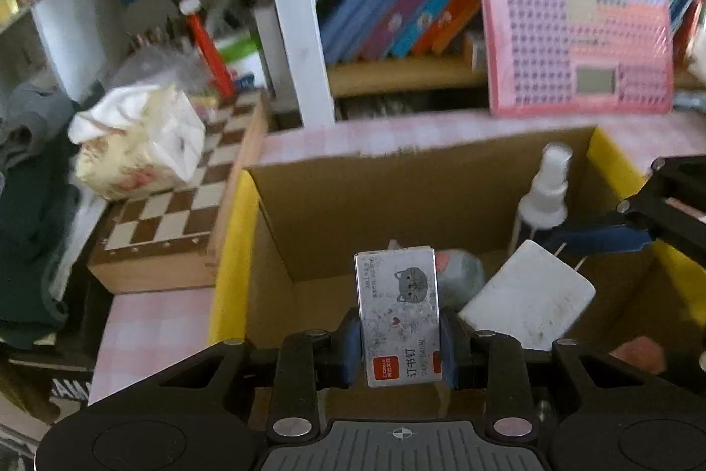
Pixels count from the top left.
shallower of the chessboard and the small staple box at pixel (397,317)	small staple box
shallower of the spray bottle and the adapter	adapter
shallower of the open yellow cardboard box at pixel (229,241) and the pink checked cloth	open yellow cardboard box
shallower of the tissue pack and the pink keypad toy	tissue pack
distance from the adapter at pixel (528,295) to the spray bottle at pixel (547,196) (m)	0.086
